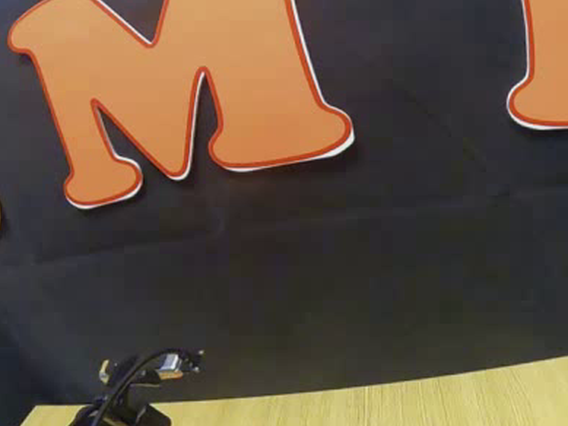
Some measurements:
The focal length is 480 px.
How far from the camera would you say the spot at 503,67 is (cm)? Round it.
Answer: 39
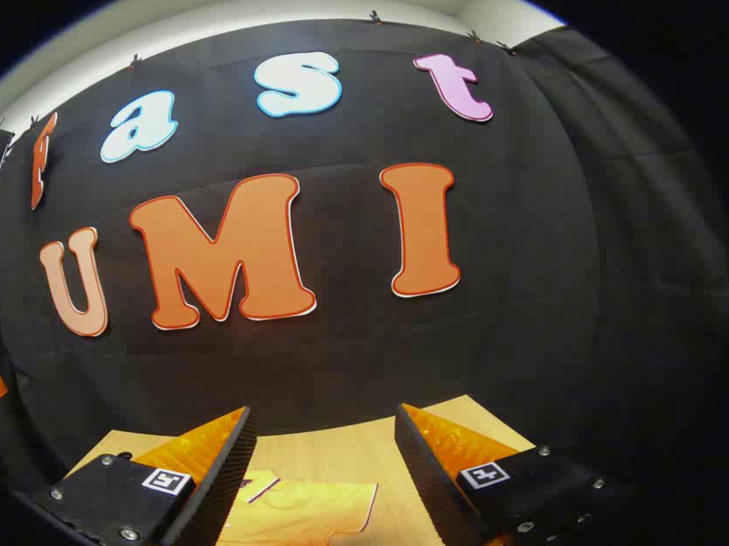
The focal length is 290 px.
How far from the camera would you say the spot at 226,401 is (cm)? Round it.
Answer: 54
